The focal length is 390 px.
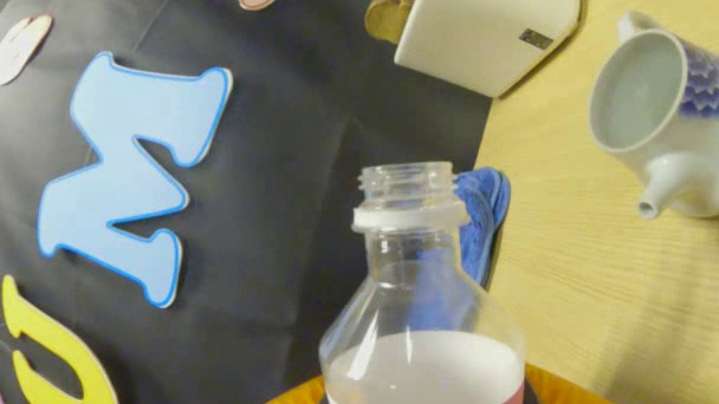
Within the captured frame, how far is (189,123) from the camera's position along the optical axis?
1.629 feet

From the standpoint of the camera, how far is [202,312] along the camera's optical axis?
0.489 metres

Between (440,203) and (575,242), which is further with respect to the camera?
(575,242)

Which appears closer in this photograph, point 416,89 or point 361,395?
point 361,395

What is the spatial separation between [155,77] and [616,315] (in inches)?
25.25

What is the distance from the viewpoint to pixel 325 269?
0.500 metres

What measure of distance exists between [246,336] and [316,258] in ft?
0.545

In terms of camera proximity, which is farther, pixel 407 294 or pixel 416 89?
pixel 416 89

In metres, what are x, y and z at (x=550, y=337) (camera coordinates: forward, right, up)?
(0.229, 0.133, -0.111)

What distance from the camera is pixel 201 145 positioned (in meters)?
0.496

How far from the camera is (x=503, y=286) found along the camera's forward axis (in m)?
0.335

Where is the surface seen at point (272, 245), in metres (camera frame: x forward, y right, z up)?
(0.497, -0.118, -0.065)

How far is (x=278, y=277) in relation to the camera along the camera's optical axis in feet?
1.625

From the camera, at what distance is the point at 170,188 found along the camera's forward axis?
49.2 centimetres

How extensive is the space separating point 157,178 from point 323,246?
0.874ft

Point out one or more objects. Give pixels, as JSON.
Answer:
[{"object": "water bottle", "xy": [421, 366]}, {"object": "open teapot", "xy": [685, 117]}]

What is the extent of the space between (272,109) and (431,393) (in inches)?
19.22

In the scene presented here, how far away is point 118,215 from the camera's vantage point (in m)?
0.485
